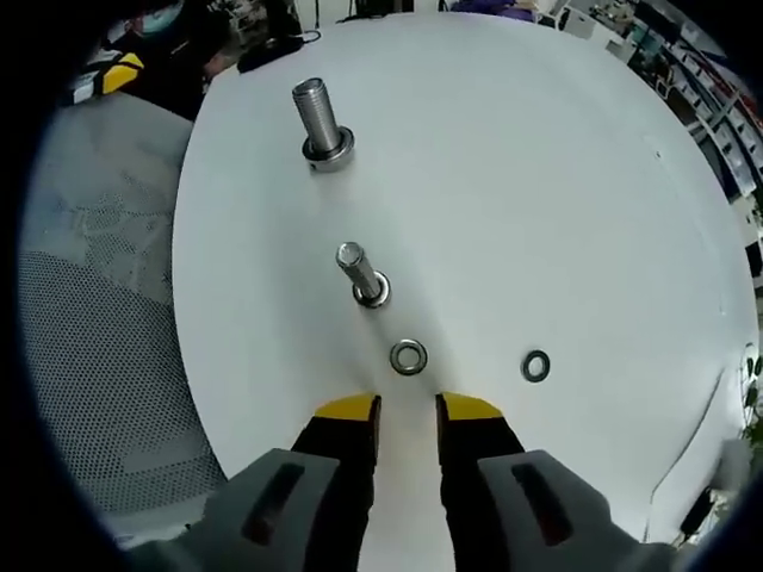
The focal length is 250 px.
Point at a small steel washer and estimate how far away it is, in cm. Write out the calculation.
Position in the image: (407, 344)
Opposite edges: (390, 358), (427, 358)
Size in pixels = 427 - 390 = 37 px
Physical size ≈ 2.0 cm
Distance = focal length · physical size / size in pixels = 250 · 2.0 / 37 = 13.5 cm
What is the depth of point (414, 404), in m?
0.126
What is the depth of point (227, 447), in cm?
11.6
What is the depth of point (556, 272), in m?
0.142
